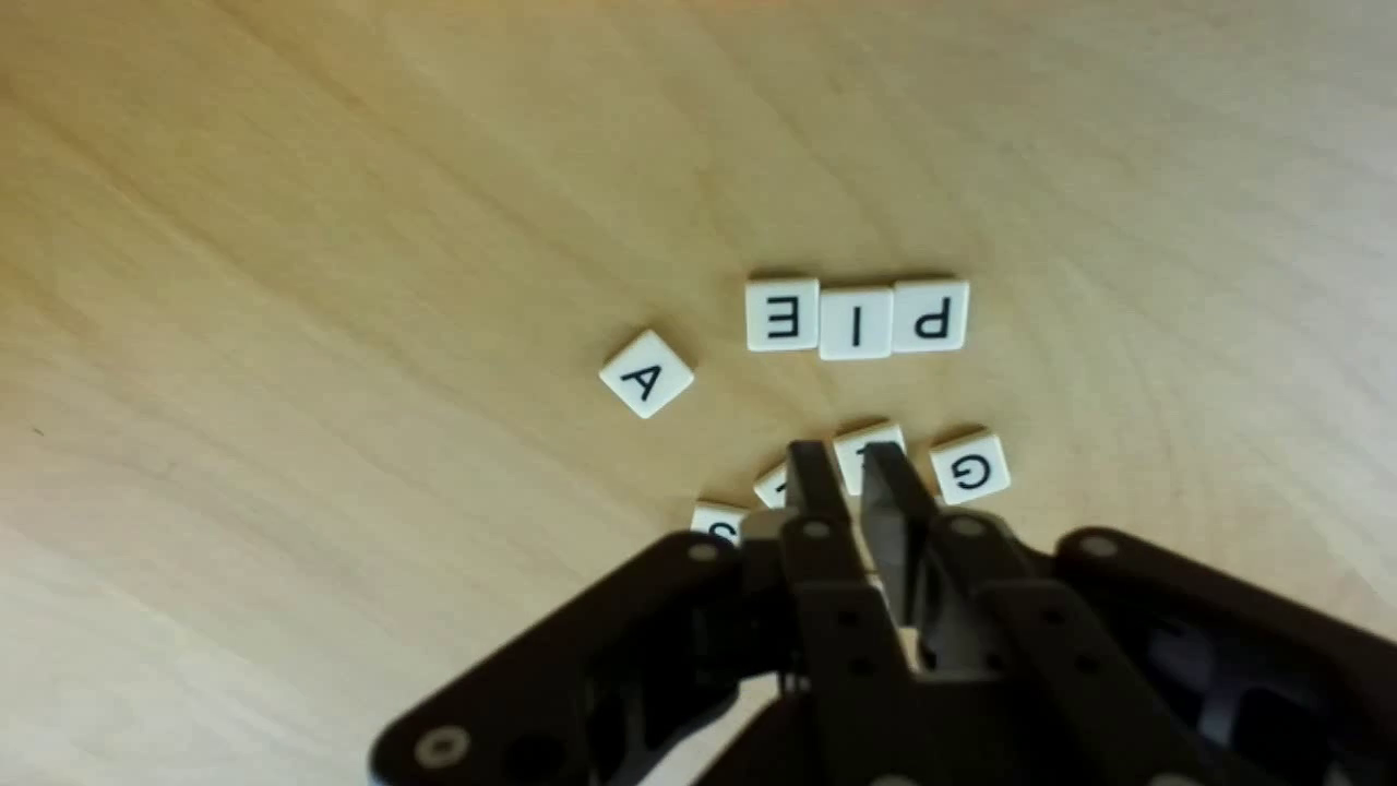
To put the block at pixel column 647, row 374 on the opposite side of the tile at pixel column 929, row 301 in the camera's view, should it be moved right or left?
right
Shifting the block at pixel column 647, row 374 which way, right or left in the camera view, would widen the horizontal gap between it and the tile at pixel column 929, row 301?
left
